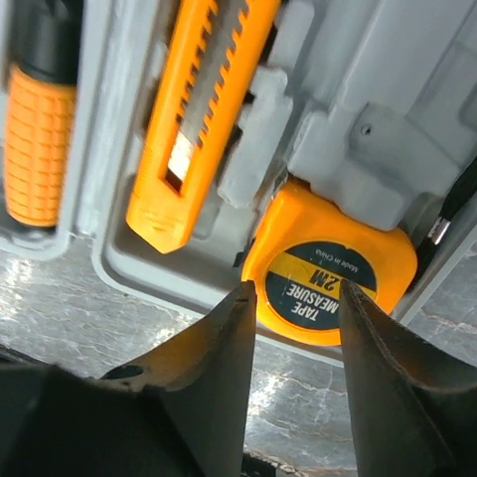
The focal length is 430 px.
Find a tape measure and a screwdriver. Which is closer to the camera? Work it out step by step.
Tape measure: pixel (316, 248), depth ≈ 14.7 cm
Screwdriver: pixel (44, 69), depth ≈ 12.3 cm
Depths: 12.3 < 14.7
Answer: screwdriver
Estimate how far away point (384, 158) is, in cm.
14.6
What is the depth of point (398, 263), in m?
0.152
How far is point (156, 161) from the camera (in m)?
0.134
